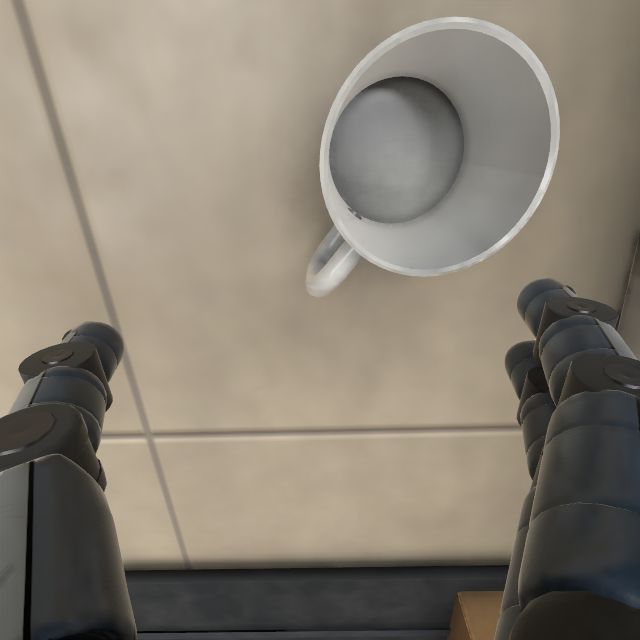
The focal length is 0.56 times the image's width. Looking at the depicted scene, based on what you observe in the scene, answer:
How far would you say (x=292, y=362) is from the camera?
279mm

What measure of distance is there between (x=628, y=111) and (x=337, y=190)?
166 mm

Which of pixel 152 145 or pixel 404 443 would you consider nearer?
pixel 152 145

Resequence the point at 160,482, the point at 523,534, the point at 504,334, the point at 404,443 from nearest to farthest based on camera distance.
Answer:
the point at 523,534 < the point at 504,334 < the point at 404,443 < the point at 160,482

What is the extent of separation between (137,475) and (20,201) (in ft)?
0.773

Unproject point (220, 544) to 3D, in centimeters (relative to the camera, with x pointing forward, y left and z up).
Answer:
(37.3, 9.9, -22.4)

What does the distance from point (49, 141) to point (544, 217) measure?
11.76 inches

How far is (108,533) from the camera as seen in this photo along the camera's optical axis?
2.44 inches

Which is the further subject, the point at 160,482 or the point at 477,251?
the point at 160,482

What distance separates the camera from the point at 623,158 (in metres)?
0.217

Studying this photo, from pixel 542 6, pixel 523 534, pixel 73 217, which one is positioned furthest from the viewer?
pixel 73 217

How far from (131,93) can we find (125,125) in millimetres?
17

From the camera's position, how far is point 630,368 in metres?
0.070

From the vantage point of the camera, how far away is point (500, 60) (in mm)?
132

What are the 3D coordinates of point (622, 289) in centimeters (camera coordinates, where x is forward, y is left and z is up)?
(25.3, -20.5, 2.1)

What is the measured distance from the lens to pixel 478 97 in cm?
17.0

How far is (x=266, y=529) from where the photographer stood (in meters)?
0.362

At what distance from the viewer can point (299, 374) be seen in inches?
11.17

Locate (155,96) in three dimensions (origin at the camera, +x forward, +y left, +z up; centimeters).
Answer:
(20.5, 9.0, 12.3)

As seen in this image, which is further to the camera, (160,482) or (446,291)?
(160,482)

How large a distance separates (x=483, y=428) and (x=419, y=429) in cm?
5.2

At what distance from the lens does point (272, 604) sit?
1.268ft

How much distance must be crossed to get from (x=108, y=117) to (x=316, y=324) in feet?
0.571
